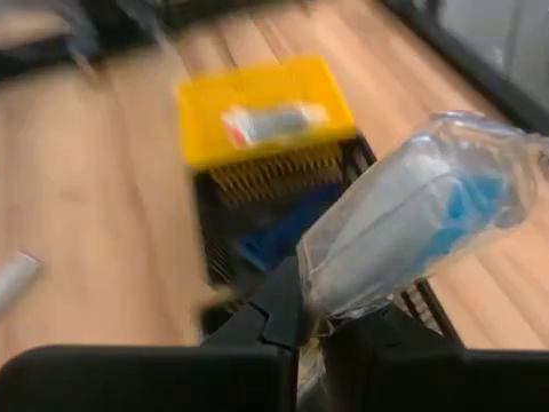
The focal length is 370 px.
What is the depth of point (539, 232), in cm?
32.3
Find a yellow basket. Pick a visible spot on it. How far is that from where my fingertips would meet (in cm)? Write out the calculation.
Where the fingertips would meet: at (315, 272), depth ≈ 10.9 cm
Yellow basket: at (265, 86), depth ≈ 39.1 cm
Forward = object depth - fingertip depth = 39.1 - 10.9 = 28.2 cm
Right of the fingertips ≈ -2.4 cm
Down from the fingertips ≈ -14.6 cm
Straight-line distance = √(forward² + right² + down²) = √(28.2² + (-2.4)² + (-14.6)²) = 31.8 cm
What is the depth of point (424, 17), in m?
0.480
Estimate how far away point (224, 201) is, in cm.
34.9
